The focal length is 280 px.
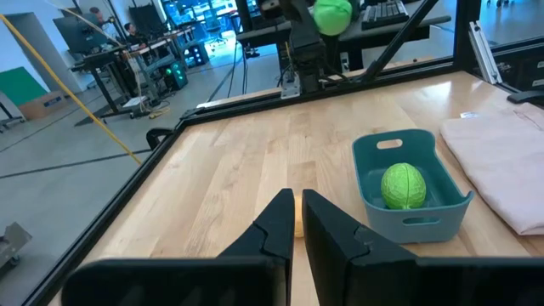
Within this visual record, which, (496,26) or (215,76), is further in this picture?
(215,76)

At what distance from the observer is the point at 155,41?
13.529 feet

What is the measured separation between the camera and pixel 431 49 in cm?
87.8

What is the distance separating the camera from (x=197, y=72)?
533.5 centimetres

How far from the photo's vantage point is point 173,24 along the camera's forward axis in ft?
14.58

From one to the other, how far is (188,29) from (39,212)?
347.8 cm

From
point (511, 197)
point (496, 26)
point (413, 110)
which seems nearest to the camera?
point (511, 197)

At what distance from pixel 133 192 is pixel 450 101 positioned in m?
0.65

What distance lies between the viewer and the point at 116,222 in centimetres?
46.3

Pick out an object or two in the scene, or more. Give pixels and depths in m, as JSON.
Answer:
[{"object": "green fruit", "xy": [404, 184], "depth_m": 0.307}]

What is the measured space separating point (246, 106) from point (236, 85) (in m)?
3.05

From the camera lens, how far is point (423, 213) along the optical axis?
0.26m

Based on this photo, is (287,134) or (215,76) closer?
(287,134)

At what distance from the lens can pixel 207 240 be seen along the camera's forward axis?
1.220 ft

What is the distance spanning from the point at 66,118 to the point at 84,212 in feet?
13.04

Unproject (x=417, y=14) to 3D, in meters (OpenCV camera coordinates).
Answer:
(0.320, -0.314, 0.607)

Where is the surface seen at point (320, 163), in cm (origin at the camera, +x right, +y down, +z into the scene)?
(7.8, 1.3, 46.2)

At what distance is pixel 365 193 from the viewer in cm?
36.7
